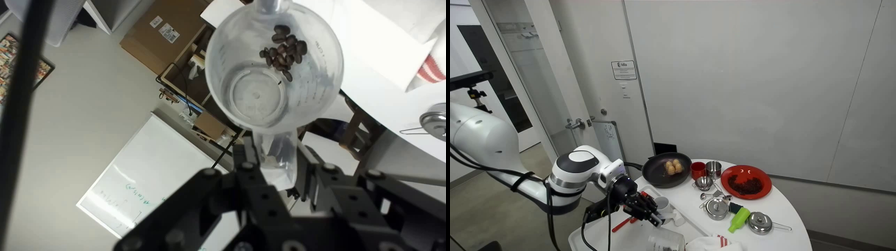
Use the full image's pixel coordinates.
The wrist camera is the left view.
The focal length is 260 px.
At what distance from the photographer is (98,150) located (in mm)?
2425

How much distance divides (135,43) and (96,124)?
862 millimetres

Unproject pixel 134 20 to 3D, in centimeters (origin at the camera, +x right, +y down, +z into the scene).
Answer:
(-86.7, -103.6, 252.6)

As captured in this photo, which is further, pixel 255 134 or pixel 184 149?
pixel 184 149

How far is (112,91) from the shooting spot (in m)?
2.483

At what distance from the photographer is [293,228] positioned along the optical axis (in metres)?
0.081

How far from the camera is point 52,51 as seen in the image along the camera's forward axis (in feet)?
8.236

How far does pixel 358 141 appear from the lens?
1357mm

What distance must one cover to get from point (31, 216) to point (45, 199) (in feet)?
0.642

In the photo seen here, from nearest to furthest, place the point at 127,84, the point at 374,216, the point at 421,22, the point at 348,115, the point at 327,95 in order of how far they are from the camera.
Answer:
the point at 374,216 → the point at 327,95 → the point at 421,22 → the point at 348,115 → the point at 127,84

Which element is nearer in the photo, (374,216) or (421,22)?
(374,216)

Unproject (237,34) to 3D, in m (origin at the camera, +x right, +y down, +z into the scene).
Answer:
(0.010, -0.060, 0.169)

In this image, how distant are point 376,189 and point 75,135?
2.752 meters

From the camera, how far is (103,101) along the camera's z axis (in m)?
2.475

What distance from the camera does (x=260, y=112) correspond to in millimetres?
183

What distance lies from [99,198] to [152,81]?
3.939 feet

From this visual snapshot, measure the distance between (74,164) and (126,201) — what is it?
60.5 centimetres

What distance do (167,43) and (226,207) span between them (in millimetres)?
2455

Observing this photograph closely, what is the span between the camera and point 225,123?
1926 millimetres

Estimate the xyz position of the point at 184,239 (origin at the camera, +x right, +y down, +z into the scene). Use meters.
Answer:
(-0.014, 0.040, 0.090)

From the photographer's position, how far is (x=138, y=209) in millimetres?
2375

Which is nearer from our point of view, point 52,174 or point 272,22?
point 272,22

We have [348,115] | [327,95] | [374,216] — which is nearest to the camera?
[374,216]
